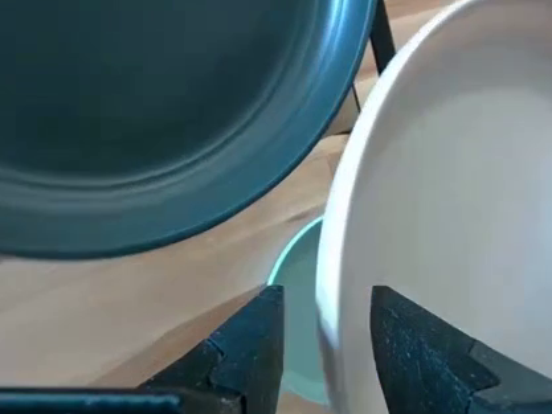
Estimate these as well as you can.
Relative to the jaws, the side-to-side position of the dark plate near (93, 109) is 0.074 m left.
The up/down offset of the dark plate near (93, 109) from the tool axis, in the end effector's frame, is 0.046 m up.
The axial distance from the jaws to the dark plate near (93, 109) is 0.044 m.
